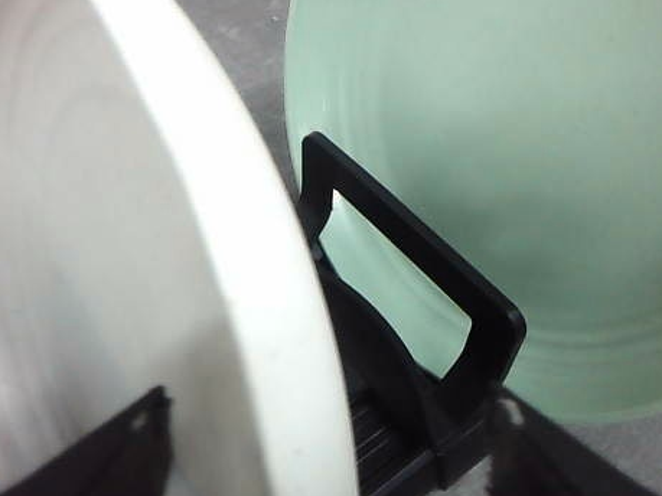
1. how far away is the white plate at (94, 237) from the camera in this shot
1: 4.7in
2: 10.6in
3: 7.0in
3
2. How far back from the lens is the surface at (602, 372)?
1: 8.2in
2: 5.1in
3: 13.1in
1
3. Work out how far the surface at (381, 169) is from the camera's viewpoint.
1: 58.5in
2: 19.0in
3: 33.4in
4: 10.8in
4
